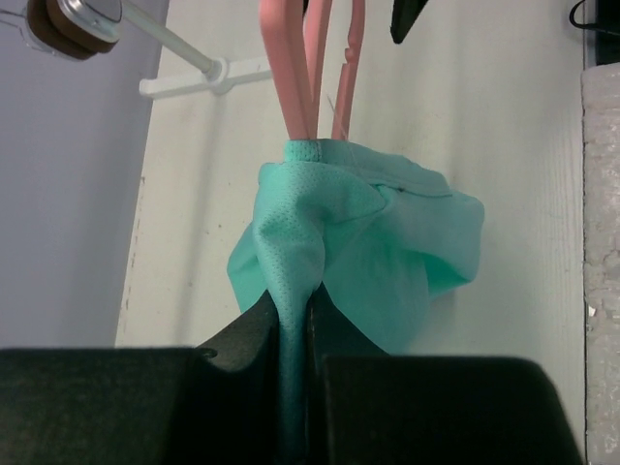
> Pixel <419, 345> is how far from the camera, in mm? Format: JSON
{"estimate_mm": 452}
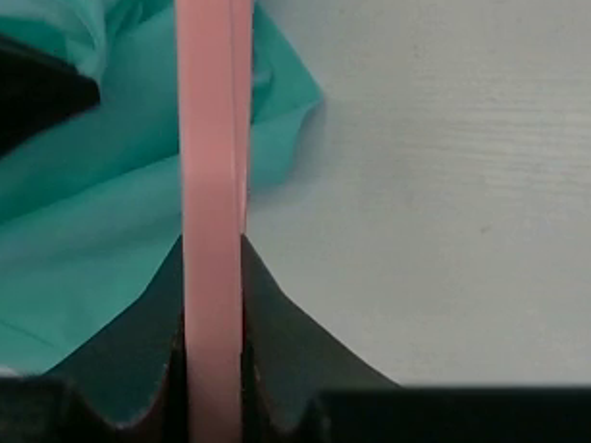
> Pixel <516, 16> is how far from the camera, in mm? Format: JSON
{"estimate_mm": 394}
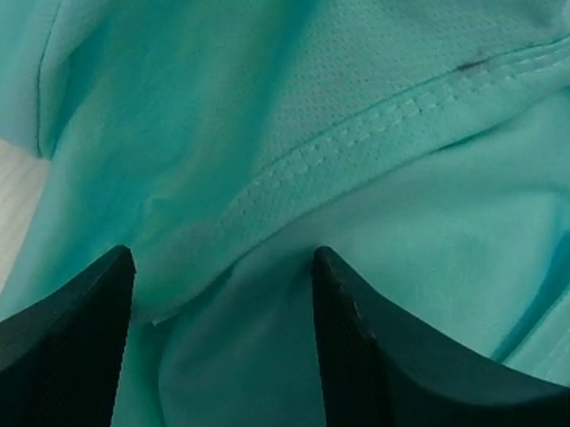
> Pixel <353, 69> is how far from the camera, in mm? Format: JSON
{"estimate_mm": 127}
